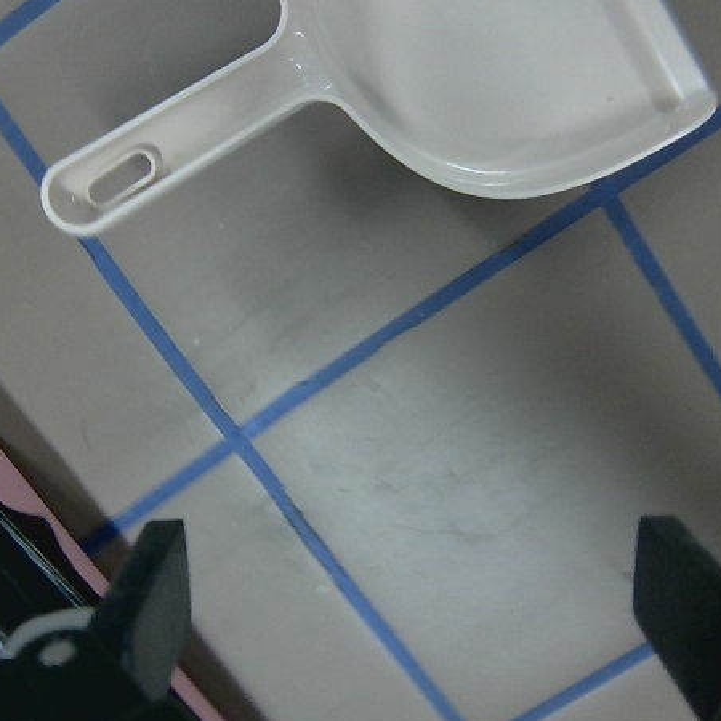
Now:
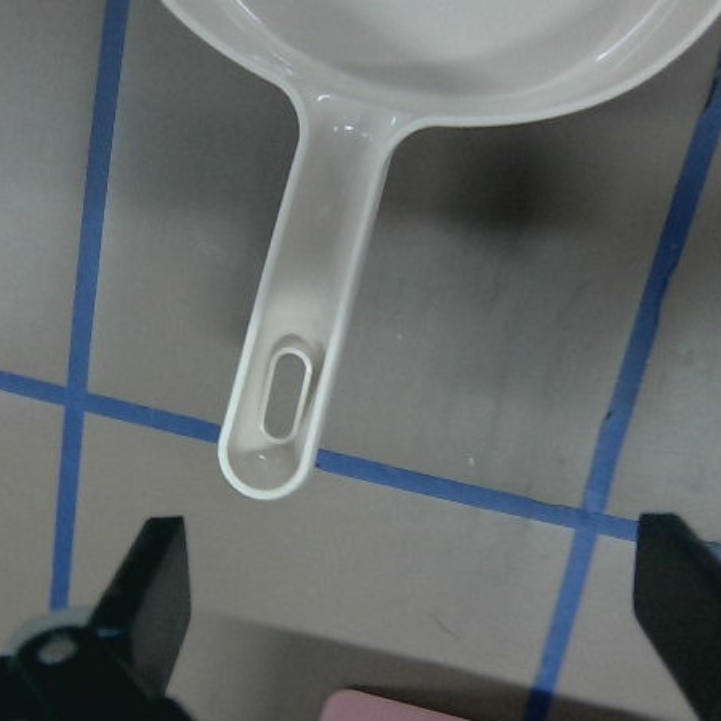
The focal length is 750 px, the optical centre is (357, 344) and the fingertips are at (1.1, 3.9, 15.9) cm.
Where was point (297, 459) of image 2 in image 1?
[97, 220]
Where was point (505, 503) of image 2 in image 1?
[194, 386]
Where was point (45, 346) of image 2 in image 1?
out of view
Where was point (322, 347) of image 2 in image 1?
[170, 174]
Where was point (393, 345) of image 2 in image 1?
[212, 227]
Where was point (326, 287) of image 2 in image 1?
[200, 140]
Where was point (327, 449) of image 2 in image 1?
[108, 252]
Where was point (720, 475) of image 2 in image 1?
[335, 471]
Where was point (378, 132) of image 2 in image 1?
[313, 84]
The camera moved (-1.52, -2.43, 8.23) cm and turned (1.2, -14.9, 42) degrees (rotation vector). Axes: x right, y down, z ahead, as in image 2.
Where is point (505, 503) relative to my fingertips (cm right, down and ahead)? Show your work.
In image 1: (194, 386)
Lens distortion: small
With the camera's turn undone = (194, 386) rotated by (-1.2, 14.9, -42) degrees = (449, 429)
Disparity in y = 429 − 503 = -74 px
Pixels from centre = 429 − 344 = 85 px
Depth = (focal length × move down − pixels from centre × move ahead) / disparity = (750 × (-2.43) − 85 × 8.23) / (-74) = (-1822.5 − 699.55) / (-74) = -2522.05 / (-74) = 34.1 cm
Right of the camera = (x − centre x) × depth / focal length = (505 − 357) × 34.1 / 750 = 6.7 cm
Down from the camera = (y − centre y) × depth / focal length = (503 − 344) × 34.1 / 750 = 7.2 cm
From the fingertips = (right, down, depth) − fingertips = (6.7, 7.2, 34.1) − (1.1, 3.9, 15.9) = (5.6, 3.3, 18.2) cm
Would the fingertips close on that exact spot? no
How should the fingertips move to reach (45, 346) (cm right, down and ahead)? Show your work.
In image 1: out of view, so can't triangulate
Depth ≈ 33.9 cm
Right of the camera = (x − centre x) × depth / focal length = (45 − 357) × 33.9 / 750 = -14.1 cm
Down from the camera = (y − centre y) × depth / focal length = (346 − 344) × 33.9 / 750 = 0.1 cm
From the fingertips = (right, down, depth) − fingertips = (-14.1, 0.1, 33.9) − (1.1, 3.9, 15.9) = (-15.2, -3.8, 18.0) cm
Would the fingertips close on that exact spot? no
